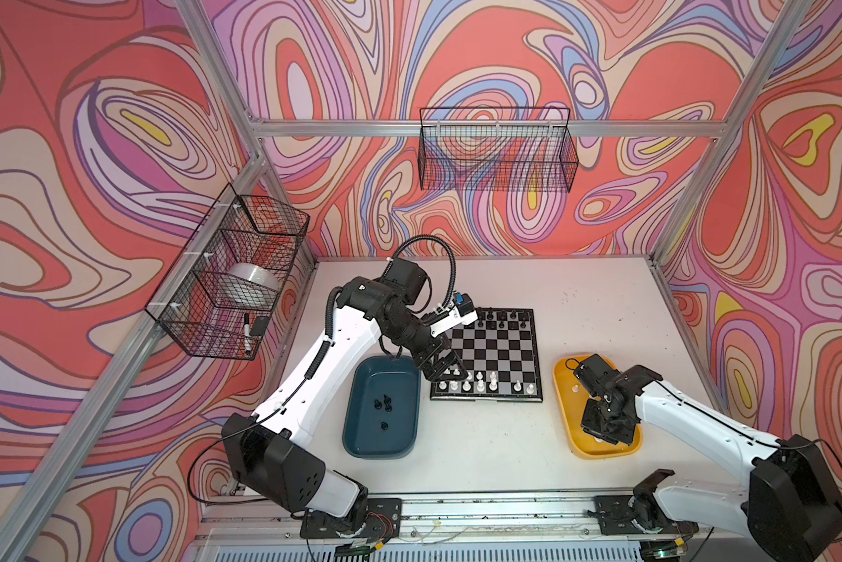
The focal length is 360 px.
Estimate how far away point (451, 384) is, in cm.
90.9
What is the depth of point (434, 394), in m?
0.910
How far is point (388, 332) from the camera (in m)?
0.597
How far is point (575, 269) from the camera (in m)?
1.270
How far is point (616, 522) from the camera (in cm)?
73.3
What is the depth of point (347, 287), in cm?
53.3
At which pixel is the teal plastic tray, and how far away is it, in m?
(381, 419), 0.887 m
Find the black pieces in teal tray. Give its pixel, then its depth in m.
(386, 404), 0.890 m
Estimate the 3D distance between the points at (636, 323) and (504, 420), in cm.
50.0
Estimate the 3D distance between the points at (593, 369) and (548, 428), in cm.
25.7
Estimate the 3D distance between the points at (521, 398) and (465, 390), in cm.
14.0
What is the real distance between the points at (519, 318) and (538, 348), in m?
0.106
